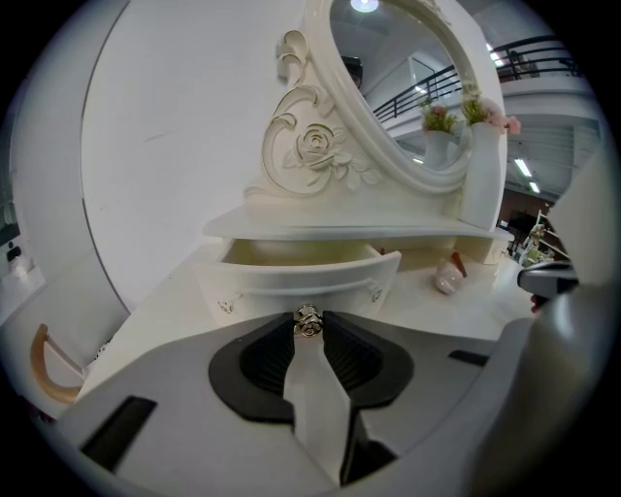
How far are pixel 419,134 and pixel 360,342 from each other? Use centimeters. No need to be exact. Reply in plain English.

The distance from pixel 419,134 to pixel 360,342 is 50 cm.

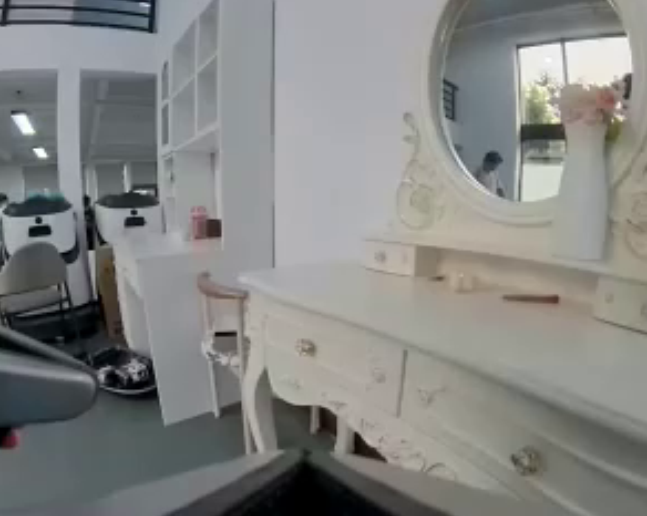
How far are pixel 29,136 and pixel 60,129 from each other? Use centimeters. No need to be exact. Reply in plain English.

The distance from pixel 29,136 to pixel 60,129 is 176 cm.

